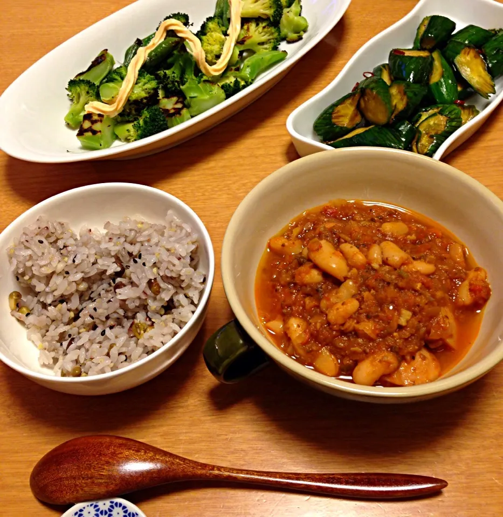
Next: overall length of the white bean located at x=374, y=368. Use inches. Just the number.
0.9
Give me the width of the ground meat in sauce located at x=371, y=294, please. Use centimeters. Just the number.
10.9
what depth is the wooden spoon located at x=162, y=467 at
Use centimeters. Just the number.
33.8
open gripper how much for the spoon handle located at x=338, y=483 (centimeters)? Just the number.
1.0
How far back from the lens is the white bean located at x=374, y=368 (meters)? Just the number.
0.326
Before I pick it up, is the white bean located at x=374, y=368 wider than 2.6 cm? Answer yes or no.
No
